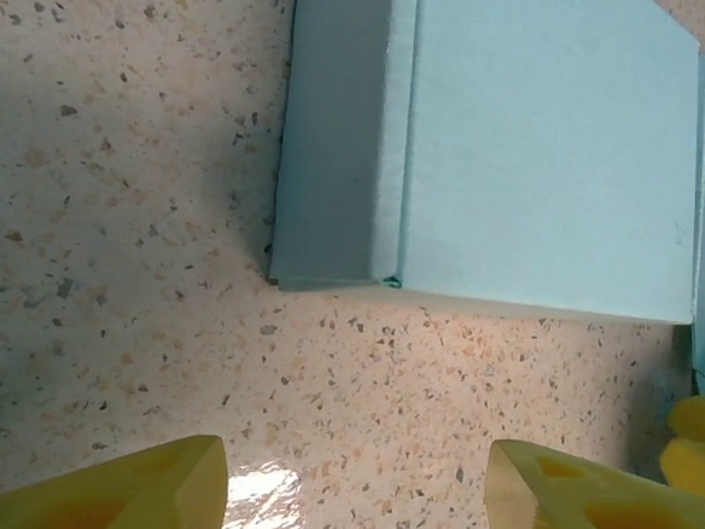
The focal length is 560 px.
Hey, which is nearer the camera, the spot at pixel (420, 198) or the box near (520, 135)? the spot at pixel (420, 198)
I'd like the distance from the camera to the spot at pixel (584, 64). 5.9 inches
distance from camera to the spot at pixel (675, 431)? 10.6 inches
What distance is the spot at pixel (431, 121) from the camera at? 4.5 inches
